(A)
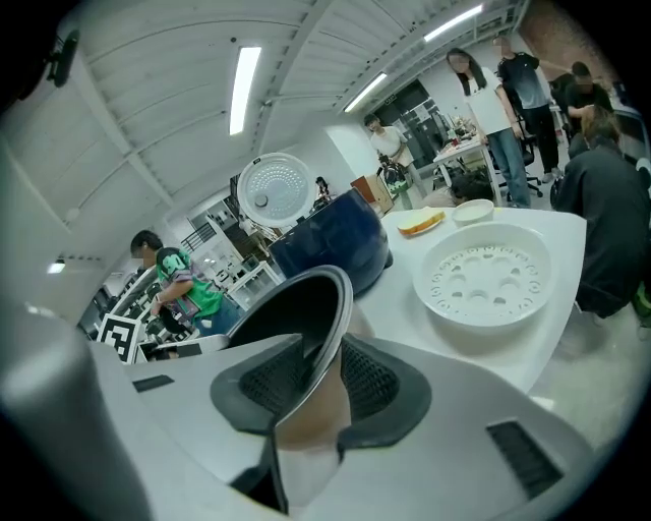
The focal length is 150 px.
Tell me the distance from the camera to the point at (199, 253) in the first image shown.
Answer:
14.7 feet
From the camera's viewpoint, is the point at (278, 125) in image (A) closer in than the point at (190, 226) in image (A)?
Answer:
yep
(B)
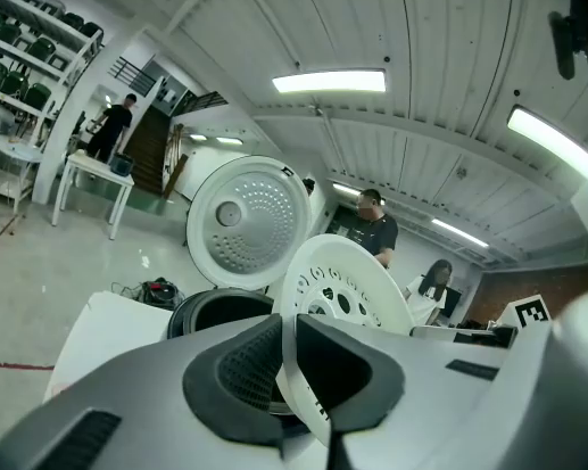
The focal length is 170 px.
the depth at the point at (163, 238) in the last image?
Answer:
7.6 feet
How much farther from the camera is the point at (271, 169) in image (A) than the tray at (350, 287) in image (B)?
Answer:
0.9 feet
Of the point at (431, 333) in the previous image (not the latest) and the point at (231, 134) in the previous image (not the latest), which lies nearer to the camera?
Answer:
the point at (431, 333) in the previous image (not the latest)
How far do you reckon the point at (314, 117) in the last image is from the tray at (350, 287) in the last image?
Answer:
8.6 feet
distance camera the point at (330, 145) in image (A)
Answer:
9.6 feet
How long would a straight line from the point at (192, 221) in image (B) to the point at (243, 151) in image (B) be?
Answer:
15.3 feet
